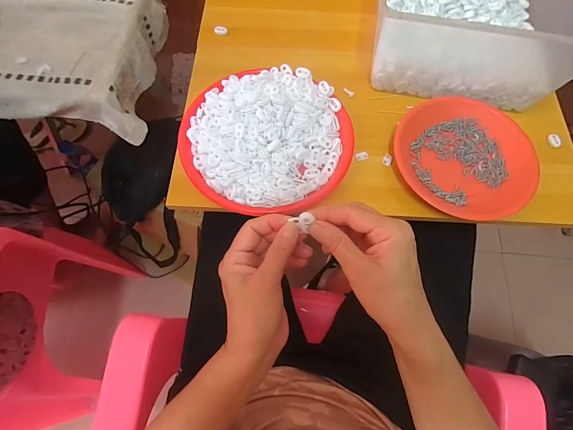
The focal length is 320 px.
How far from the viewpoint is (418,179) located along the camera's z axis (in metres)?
0.44

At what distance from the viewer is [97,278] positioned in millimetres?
893

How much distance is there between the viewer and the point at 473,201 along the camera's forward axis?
0.44m

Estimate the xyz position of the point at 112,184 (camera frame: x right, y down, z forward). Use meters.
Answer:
(-0.379, -0.067, 0.690)

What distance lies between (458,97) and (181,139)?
16.04 inches

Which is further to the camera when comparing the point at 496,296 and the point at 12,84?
the point at 496,296

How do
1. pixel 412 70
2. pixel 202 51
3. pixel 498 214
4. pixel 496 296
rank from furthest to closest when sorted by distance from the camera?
1. pixel 496 296
2. pixel 202 51
3. pixel 412 70
4. pixel 498 214

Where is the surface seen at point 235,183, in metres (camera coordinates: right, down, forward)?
(-0.067, -0.041, 0.414)

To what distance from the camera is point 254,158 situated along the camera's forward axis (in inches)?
16.99

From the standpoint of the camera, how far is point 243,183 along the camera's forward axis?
16.37 inches

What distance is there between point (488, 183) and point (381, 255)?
0.30 m

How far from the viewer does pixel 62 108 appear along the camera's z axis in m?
0.49

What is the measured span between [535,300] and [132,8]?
118.1 centimetres

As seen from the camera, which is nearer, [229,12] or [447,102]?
[447,102]

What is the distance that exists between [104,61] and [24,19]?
16.1 cm

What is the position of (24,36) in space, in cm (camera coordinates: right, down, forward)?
(-42.3, -28.8, 51.2)

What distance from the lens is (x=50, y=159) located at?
89.1cm

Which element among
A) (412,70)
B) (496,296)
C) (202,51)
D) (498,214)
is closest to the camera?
(498,214)

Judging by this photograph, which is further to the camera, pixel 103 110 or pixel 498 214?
pixel 103 110

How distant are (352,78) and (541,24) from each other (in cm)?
31.5

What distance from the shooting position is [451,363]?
0.860ft

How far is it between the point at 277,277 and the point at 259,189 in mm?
171

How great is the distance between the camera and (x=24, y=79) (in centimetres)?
48.8
